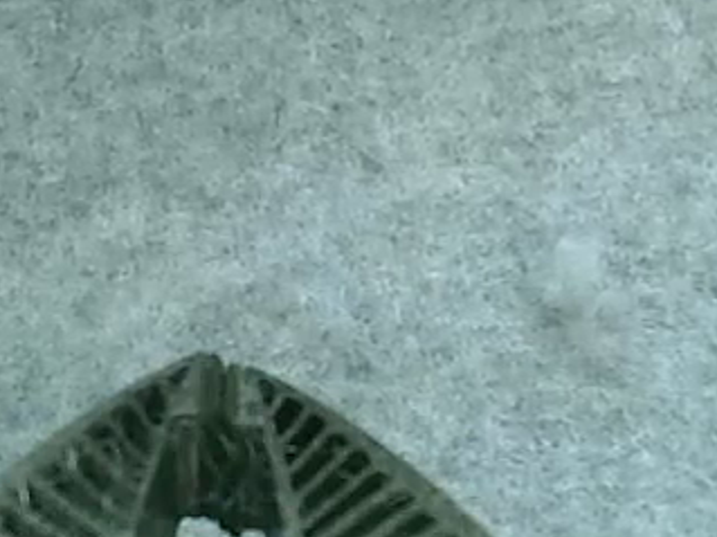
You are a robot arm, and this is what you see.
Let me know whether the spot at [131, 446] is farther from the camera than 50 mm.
yep
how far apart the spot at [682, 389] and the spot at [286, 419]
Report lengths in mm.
roughly 103 mm
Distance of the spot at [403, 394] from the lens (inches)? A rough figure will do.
roughly 8 in
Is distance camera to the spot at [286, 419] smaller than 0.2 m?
yep
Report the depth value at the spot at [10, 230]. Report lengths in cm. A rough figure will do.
roughly 21 cm
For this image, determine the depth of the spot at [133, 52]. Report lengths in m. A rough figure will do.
roughly 0.22 m
